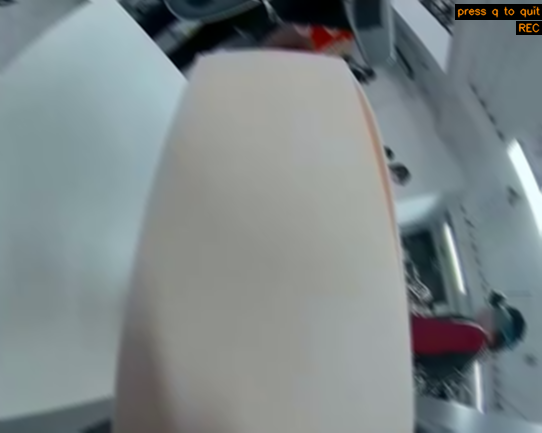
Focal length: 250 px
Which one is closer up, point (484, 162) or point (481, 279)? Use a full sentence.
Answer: Depth-wise, of point (484, 162) and point (481, 279), the nearer is point (484, 162).
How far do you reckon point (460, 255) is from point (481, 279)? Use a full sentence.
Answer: A straight line from point (460, 255) to point (481, 279) would be 0.57 m long.
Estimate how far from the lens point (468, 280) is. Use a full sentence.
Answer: Relative to the camera, point (468, 280) sits at a depth of 3.61 m.
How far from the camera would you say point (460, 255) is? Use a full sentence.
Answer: Point (460, 255) is at a depth of 3.83 m.
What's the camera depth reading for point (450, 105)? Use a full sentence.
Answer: Point (450, 105) is at a depth of 3.07 m.
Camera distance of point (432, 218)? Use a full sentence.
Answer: Point (432, 218) sits 4.55 m from the camera.
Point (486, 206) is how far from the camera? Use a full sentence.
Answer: Point (486, 206) has a depth from the camera of 2.93 m.
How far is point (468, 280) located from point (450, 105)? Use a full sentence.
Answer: distance from point (468, 280) to point (450, 105) is roughly 2.89 m
